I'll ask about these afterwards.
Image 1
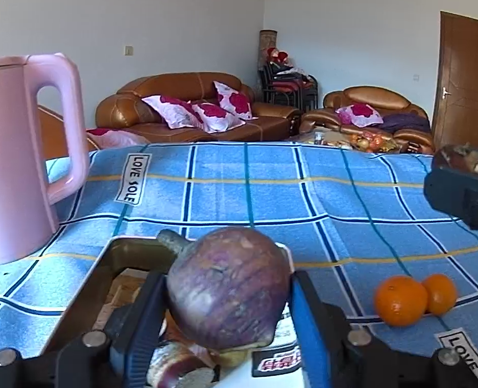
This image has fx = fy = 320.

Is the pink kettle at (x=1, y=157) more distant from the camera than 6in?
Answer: Yes.
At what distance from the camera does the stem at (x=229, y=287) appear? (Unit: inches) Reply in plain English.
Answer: The z-distance from the camera to the stem at (x=229, y=287) is 3.8in.
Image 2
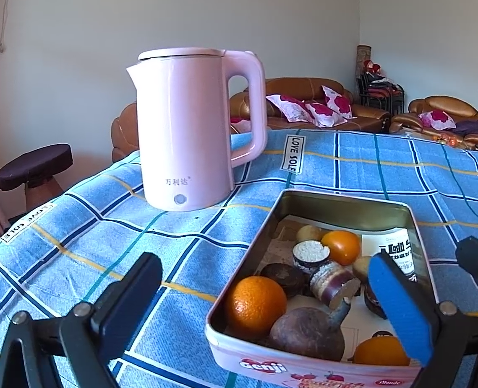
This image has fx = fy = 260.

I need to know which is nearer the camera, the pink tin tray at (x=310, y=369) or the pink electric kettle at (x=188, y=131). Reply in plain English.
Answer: Between the pink tin tray at (x=310, y=369) and the pink electric kettle at (x=188, y=131), the one more in the foreground is the pink tin tray.
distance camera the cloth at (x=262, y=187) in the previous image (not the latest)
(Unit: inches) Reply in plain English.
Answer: The camera is separated from the cloth at (x=262, y=187) in the previous image (not the latest) by 16.5in.
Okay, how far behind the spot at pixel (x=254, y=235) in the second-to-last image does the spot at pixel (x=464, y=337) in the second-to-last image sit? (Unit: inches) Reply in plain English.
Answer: The spot at pixel (x=464, y=337) in the second-to-last image sits deeper in the scene than the spot at pixel (x=254, y=235) in the second-to-last image, by 3.4in.
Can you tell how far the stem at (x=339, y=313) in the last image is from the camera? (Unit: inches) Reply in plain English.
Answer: The stem at (x=339, y=313) in the last image sits 5.2in from the camera.
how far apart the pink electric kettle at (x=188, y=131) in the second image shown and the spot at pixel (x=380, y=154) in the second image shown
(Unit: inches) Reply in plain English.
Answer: The vector from the pink electric kettle at (x=188, y=131) in the second image shown to the spot at pixel (x=380, y=154) in the second image shown has a length of 13.2in.
